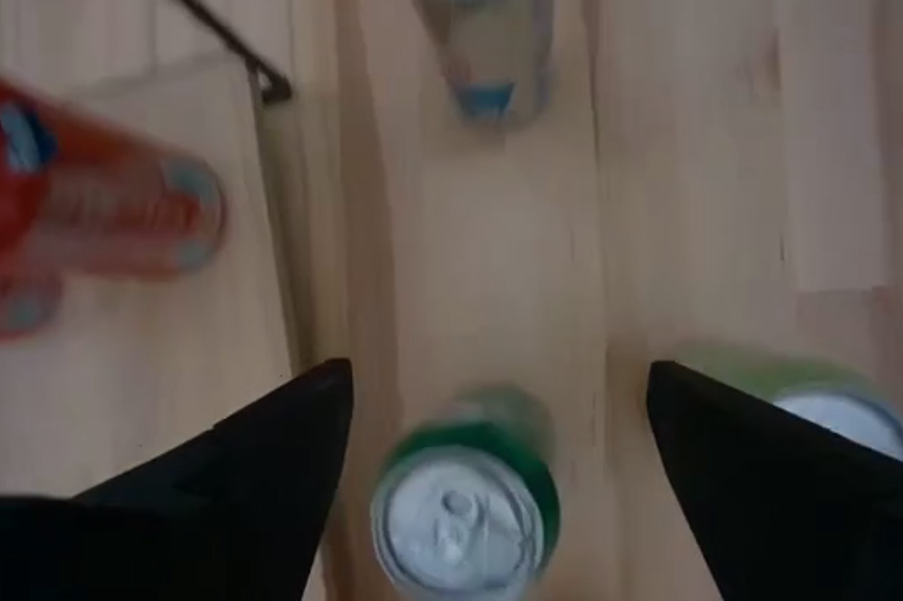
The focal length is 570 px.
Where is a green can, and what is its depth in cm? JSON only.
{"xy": [463, 512], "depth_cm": 17.2}
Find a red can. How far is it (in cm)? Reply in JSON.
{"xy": [35, 191], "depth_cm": 17.3}
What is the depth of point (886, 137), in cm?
27.0
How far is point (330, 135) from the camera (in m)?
0.318
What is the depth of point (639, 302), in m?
0.288
